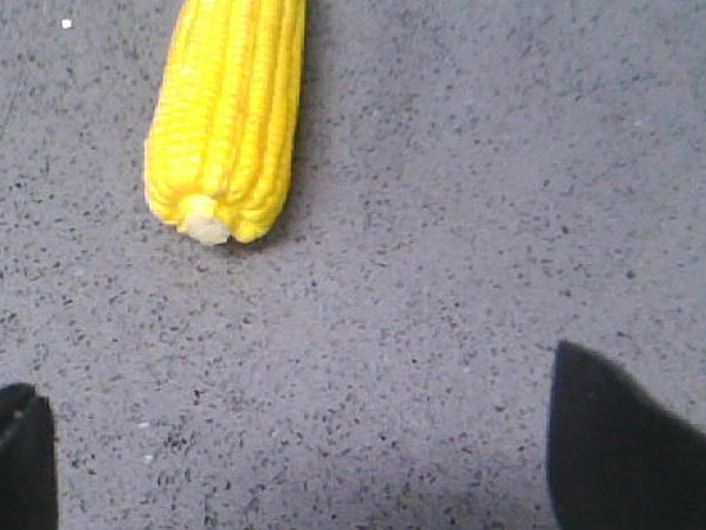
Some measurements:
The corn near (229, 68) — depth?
27.9 cm
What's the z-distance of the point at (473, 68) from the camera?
34.7 cm
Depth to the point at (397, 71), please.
34.2 cm
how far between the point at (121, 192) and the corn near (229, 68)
6.4 cm
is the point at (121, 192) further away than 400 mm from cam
nope
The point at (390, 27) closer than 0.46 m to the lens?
yep
